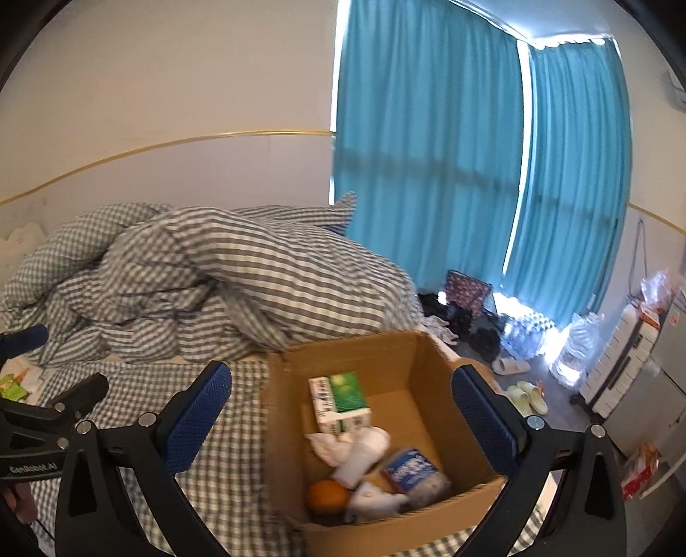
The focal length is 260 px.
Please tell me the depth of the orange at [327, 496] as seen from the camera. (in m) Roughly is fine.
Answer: I'd say 0.27m.
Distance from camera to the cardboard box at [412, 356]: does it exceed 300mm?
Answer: Yep
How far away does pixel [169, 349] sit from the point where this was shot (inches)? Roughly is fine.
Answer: 21in or so.
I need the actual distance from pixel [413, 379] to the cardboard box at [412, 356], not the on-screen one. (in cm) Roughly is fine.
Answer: 5cm or so.
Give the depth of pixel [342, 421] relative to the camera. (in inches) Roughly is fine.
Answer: Roughly 14in from the viewpoint.
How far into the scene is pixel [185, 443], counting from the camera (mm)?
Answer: It's roughly 67mm from the lens.
